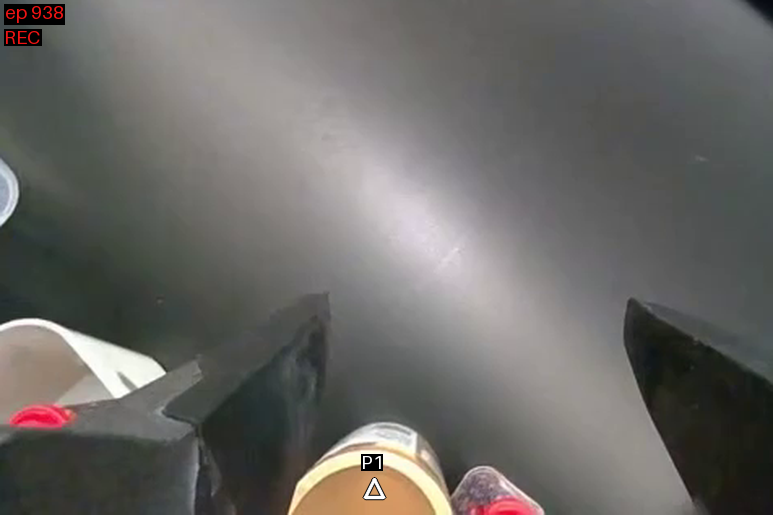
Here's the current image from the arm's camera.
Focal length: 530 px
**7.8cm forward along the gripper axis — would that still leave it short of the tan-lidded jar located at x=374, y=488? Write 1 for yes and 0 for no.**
0

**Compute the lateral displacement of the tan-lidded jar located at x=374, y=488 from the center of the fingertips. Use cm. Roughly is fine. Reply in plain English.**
Approximately 3cm to the left.

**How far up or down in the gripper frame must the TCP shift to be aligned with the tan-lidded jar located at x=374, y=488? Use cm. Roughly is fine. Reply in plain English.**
8cm down in the tool frame.

